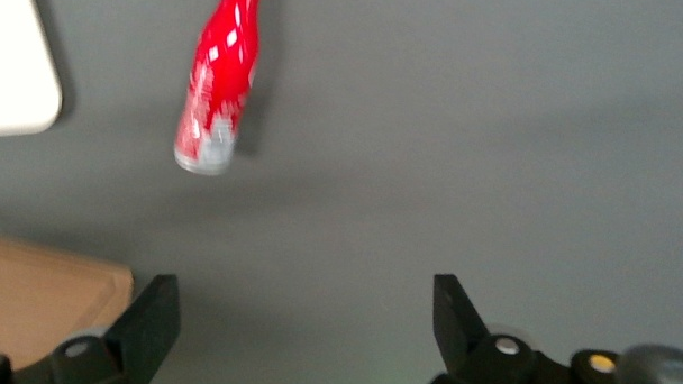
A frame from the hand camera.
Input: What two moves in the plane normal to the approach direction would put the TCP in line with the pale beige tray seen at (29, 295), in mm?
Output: To center the pale beige tray on the tool axis, the gripper moves 275 millimetres to the left and 131 millimetres down.
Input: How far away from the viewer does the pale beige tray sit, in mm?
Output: The pale beige tray sits 406 millimetres from the camera.
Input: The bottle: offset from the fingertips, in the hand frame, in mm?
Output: To land the fingertips on the bottle, translate the gripper 73 millimetres to the left, 96 millimetres up and 209 millimetres forward.
